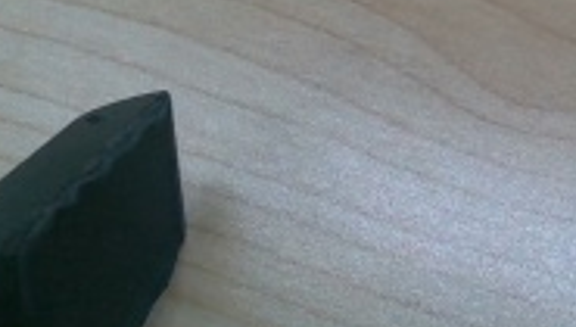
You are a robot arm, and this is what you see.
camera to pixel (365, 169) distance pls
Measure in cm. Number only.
10.7
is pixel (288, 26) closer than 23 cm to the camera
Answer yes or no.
Yes.
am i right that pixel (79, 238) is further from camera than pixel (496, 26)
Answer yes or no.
No.
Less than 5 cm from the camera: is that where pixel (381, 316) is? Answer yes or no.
No.
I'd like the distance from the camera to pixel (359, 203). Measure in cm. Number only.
10.5
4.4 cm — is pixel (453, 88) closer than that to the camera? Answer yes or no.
No.
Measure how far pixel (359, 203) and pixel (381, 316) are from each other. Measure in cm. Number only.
1.7
